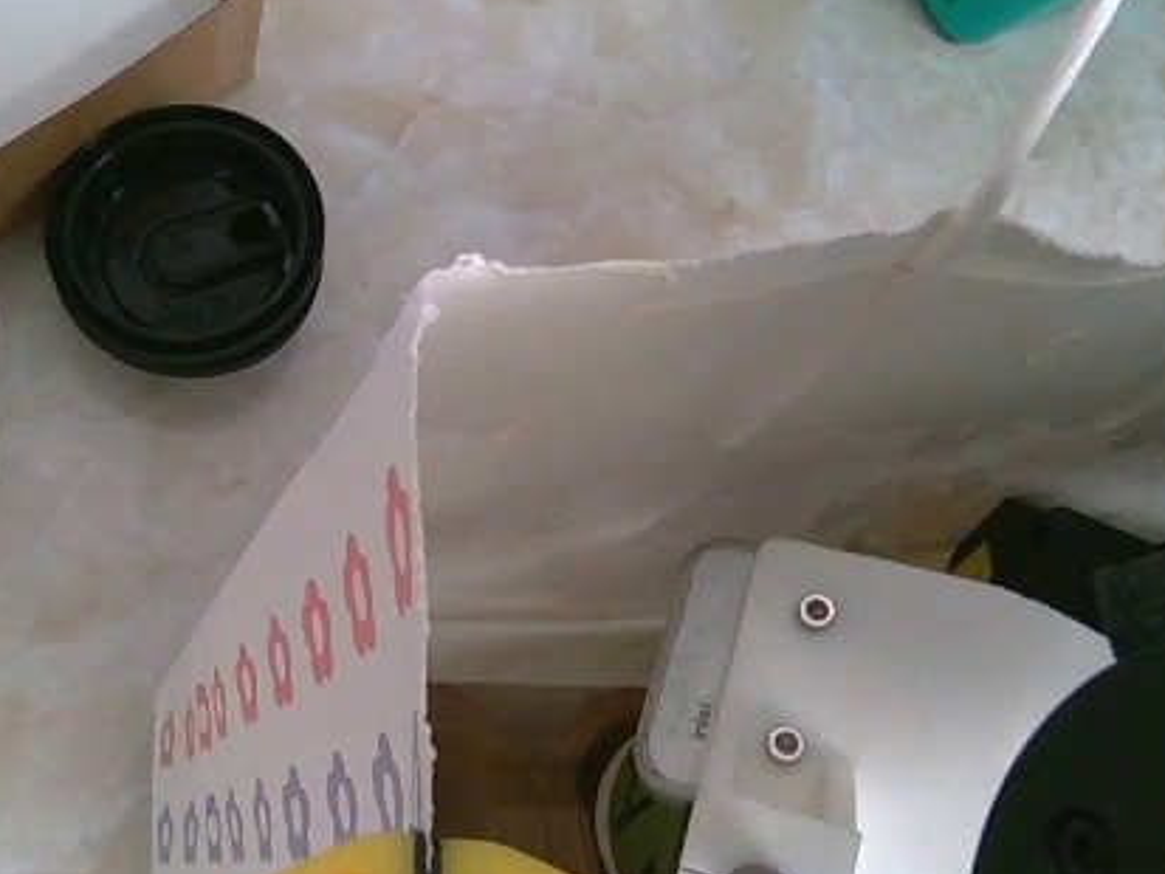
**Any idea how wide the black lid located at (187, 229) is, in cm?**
8.8 cm, roughly.

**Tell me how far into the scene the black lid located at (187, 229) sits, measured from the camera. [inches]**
14.8 in.

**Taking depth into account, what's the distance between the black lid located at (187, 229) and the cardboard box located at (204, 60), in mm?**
I'd say 59 mm.

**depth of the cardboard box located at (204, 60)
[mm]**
About 379 mm from the camera.

